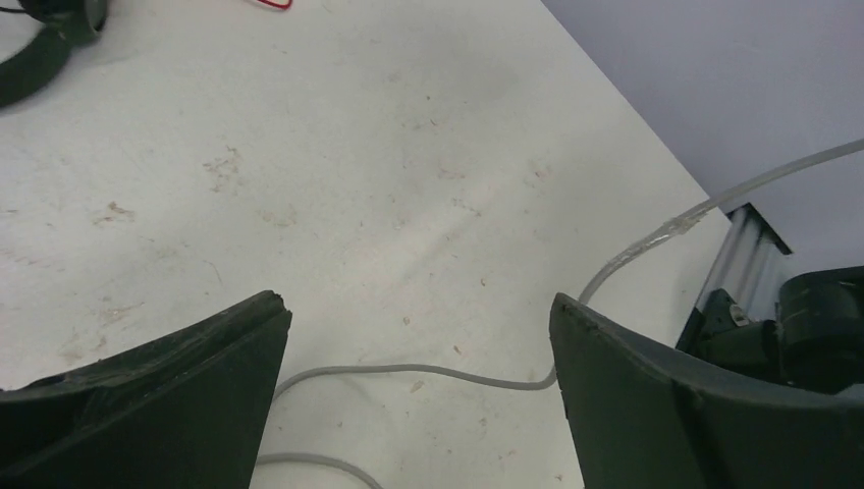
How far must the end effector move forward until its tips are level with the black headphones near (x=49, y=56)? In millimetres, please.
160mm or so.

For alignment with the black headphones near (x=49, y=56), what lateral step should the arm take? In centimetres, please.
Around 21.4cm left.

